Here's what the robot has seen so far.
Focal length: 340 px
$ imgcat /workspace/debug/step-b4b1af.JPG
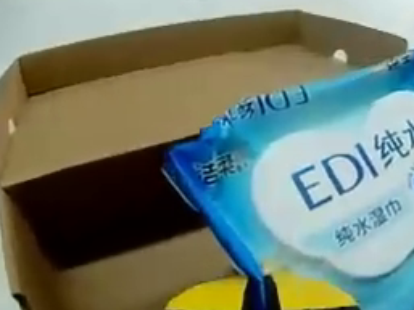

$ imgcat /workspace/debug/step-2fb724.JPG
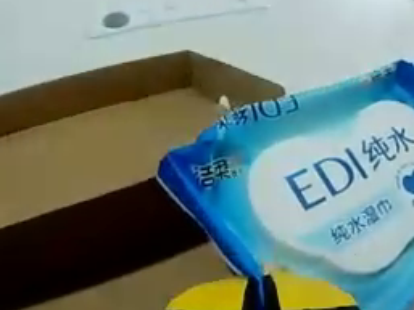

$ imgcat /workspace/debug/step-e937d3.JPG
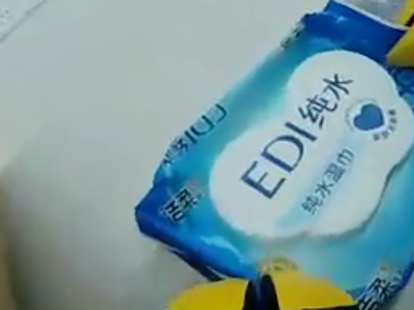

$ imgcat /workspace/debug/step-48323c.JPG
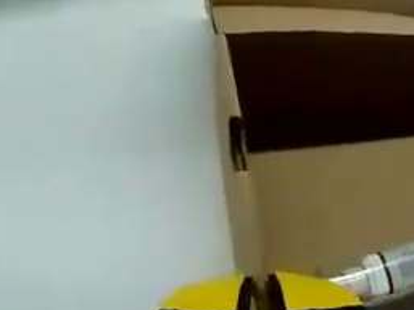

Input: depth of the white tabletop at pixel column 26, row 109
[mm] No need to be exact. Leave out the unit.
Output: 277
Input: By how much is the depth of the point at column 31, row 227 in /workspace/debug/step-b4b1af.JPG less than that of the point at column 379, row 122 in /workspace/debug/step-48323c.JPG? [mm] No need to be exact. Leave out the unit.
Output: 48
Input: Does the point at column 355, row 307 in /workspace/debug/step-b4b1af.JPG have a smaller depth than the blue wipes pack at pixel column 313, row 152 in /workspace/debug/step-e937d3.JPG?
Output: Yes.
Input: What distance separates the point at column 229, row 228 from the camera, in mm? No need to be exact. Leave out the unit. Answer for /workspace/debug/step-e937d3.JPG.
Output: 137
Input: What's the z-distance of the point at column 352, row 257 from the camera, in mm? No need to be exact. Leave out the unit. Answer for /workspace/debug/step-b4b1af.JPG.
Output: 116
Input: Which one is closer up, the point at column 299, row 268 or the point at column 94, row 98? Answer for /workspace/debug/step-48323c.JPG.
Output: point at column 299, row 268
